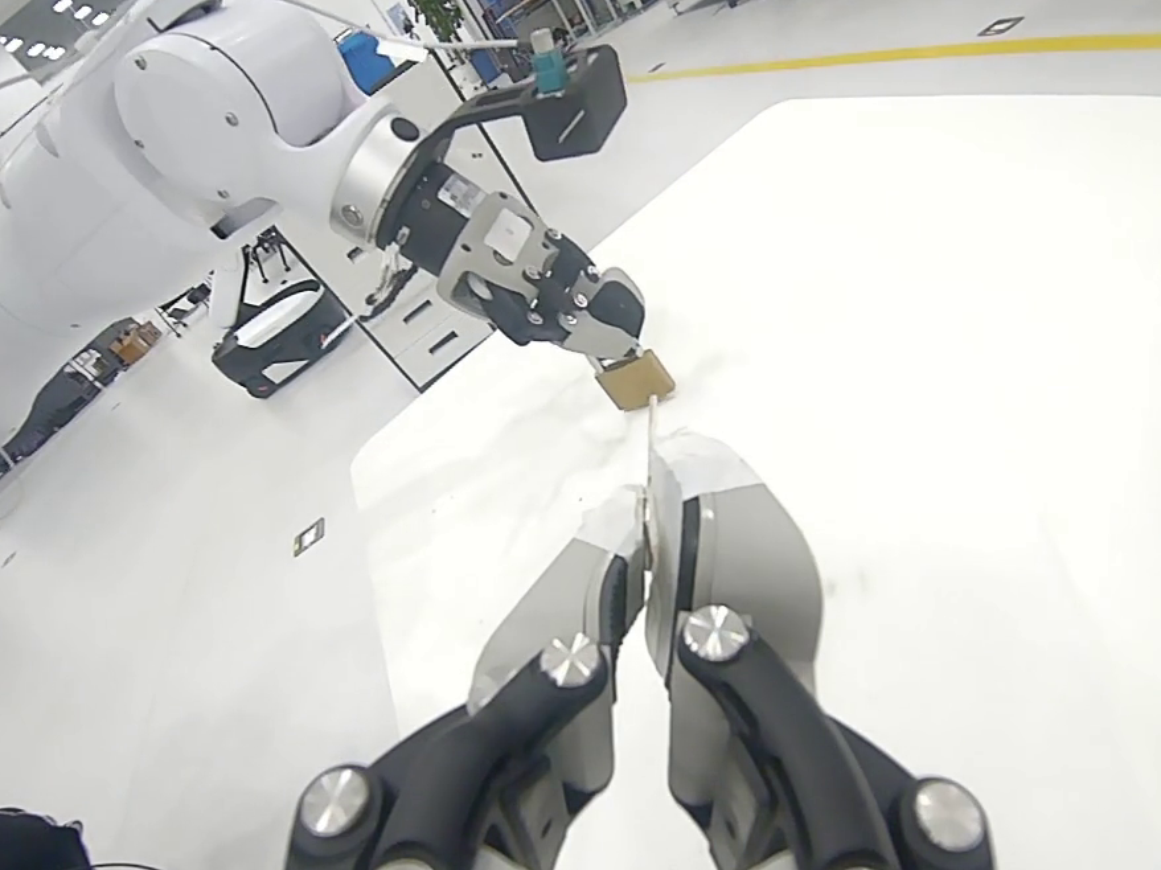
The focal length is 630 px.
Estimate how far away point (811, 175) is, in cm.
53.0
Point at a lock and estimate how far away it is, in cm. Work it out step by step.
Pixel: (634, 381)
Edge pixels: (607, 395), (665, 368)
Apparent span = √((665 - 607)² + (395 - 368)²) = 64 px
Real span ≈ 4.3 cm
Distance from the camera = focal length × real span / apparent span = 630 × 4.3 / 64 = 42.3 cm
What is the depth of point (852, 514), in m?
0.29
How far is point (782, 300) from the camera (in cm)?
43.5
